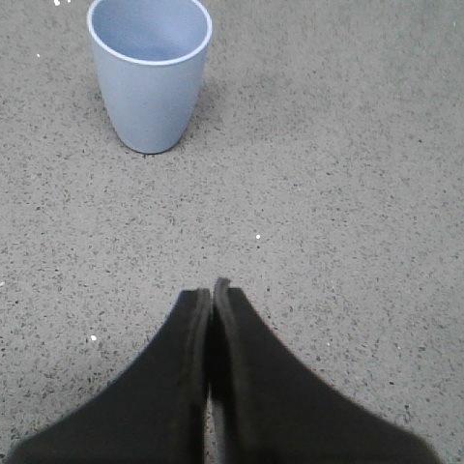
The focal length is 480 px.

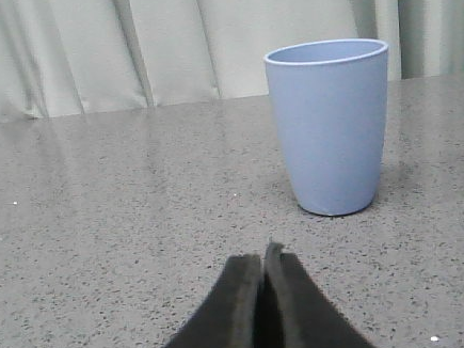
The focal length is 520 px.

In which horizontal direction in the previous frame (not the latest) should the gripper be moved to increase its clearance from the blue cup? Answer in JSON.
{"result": "right"}
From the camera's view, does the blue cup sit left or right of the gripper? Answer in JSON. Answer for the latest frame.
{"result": "right"}
